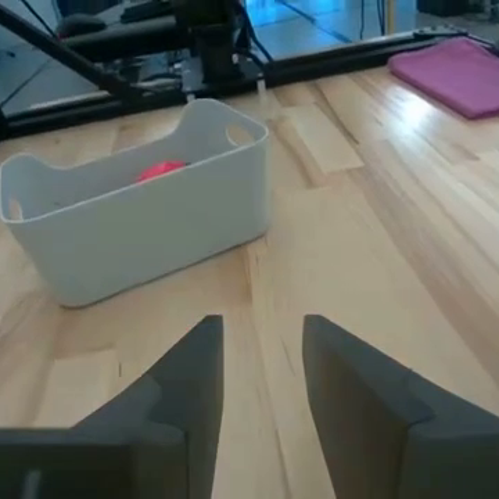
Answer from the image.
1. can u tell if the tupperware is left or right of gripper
left
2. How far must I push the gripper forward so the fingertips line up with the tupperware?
194 mm
